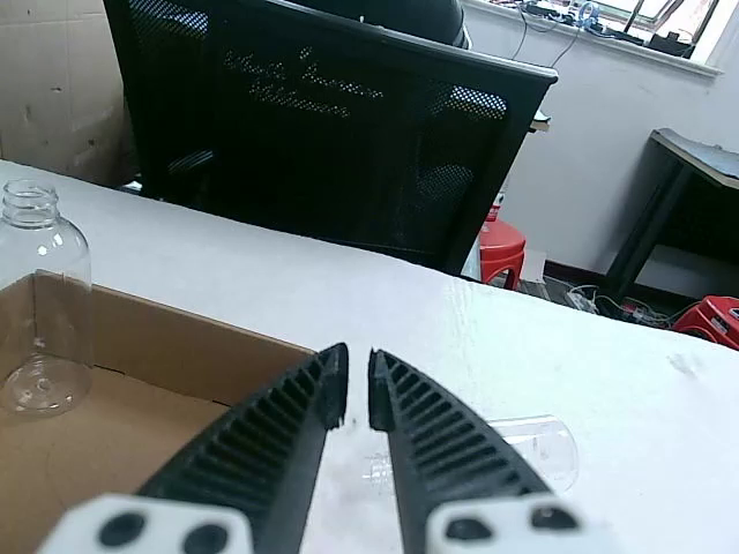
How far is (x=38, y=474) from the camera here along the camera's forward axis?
0.244m

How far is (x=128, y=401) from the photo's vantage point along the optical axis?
0.287m

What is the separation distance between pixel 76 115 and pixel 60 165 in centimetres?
10.1

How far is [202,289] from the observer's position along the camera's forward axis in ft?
1.272

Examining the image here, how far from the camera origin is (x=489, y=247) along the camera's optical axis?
1280 millimetres

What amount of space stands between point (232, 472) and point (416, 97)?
487 mm

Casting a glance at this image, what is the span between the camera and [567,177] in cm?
177.2

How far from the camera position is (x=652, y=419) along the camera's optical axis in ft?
1.151

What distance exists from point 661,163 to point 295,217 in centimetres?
154.0

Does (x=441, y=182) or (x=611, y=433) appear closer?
(x=611, y=433)

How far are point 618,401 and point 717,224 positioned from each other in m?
1.662

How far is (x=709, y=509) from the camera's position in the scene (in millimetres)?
292

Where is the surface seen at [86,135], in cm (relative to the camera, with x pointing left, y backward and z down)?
(55.5, -105.8, -27.2)

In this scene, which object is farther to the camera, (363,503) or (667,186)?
(667,186)

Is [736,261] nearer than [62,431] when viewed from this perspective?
No

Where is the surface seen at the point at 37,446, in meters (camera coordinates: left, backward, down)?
(0.158, -0.255, 0.085)

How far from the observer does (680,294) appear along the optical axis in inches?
74.09
